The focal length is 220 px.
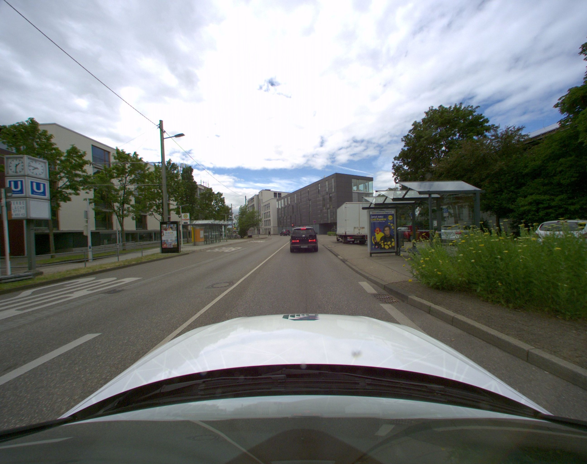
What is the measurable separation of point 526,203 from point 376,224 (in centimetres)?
953

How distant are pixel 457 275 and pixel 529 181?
1391 centimetres

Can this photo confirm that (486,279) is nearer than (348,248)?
Yes

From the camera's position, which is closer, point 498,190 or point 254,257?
point 254,257

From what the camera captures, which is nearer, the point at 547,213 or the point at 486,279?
the point at 486,279

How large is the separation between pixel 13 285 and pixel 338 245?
16639mm

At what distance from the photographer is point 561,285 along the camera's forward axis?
3.26 meters

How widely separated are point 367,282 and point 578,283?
372cm

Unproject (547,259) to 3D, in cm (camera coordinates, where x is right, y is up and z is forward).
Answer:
(416, -47, 366)

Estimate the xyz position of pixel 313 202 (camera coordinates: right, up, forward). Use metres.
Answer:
(4.07, 7.15, 56.69)

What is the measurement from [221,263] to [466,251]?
1018cm

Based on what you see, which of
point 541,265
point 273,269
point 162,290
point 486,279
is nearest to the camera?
point 541,265

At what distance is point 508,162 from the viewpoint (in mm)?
14294

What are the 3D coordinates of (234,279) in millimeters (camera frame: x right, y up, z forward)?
(-2013, -1557, 7058)

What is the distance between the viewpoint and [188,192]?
114 feet

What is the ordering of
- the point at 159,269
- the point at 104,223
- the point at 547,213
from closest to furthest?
the point at 159,269
the point at 547,213
the point at 104,223

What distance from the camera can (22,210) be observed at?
8.33m

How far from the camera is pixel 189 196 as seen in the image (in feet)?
117

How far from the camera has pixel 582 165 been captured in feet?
35.4

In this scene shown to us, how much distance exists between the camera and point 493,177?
14.7 meters

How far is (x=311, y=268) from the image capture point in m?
8.69

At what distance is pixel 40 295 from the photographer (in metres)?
6.25

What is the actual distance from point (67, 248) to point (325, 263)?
29156 millimetres
